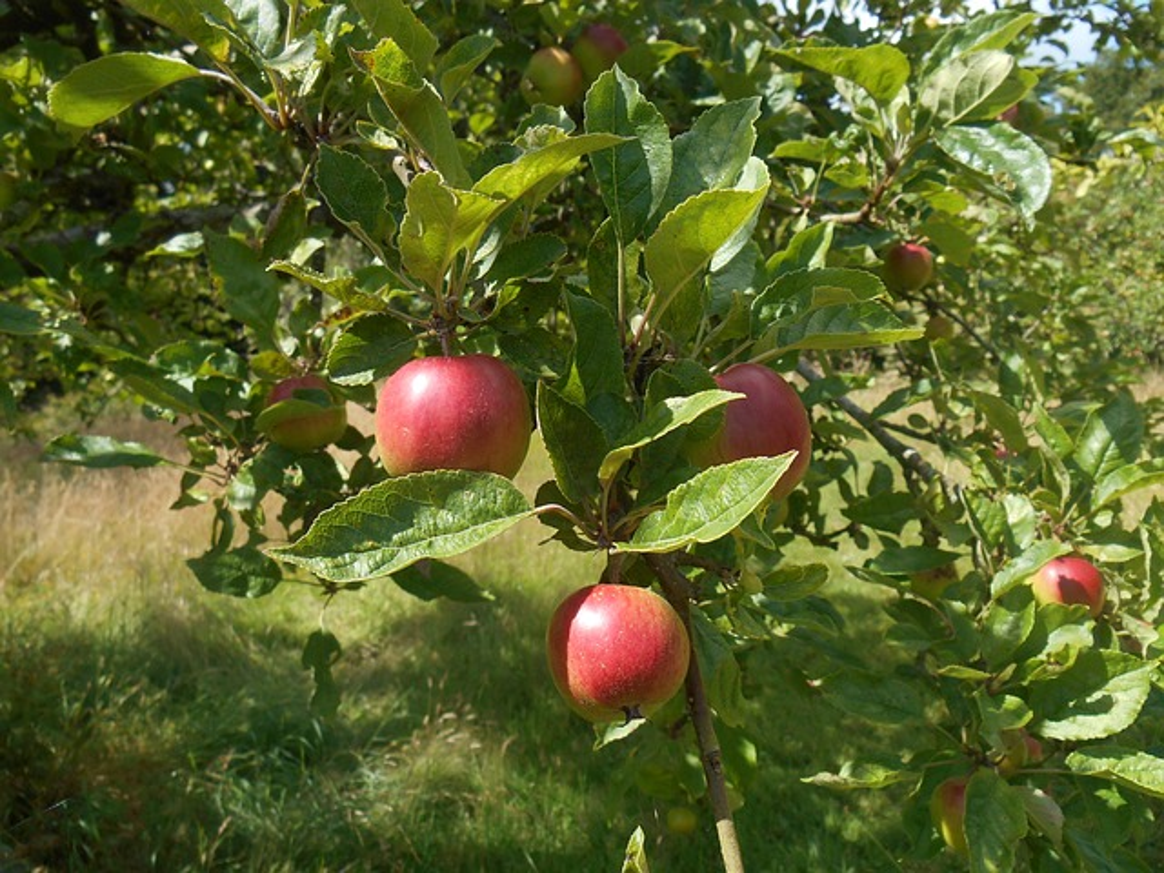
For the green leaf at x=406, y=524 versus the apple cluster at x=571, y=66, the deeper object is the apple cluster.
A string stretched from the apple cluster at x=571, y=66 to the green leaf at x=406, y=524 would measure 587 mm.
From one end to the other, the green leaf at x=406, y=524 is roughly 103 mm.
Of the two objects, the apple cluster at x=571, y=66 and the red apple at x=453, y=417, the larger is the apple cluster.
